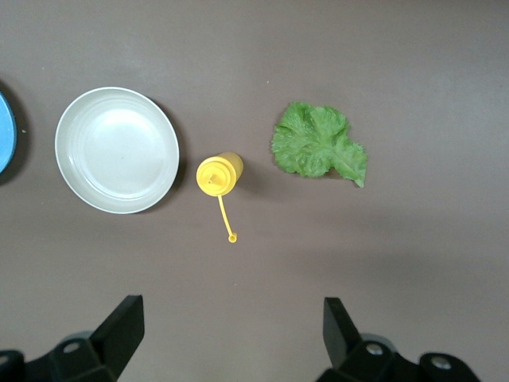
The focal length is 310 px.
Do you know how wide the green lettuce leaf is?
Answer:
Approximately 14.5 cm.
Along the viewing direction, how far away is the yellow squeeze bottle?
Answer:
Approximately 35.3 cm.
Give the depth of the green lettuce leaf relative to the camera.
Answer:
Approximately 48.0 cm.
